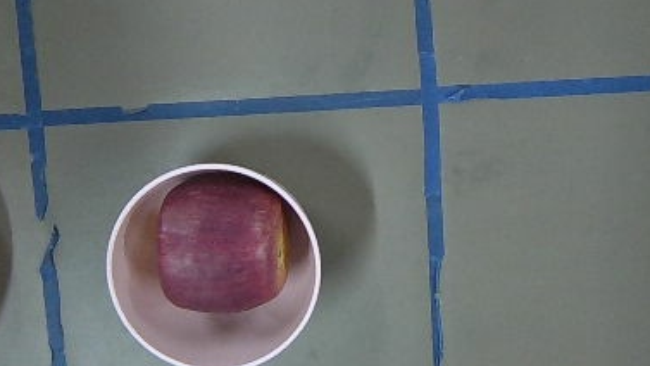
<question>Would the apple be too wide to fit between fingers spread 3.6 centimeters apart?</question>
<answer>yep</answer>
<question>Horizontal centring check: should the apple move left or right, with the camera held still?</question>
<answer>right</answer>
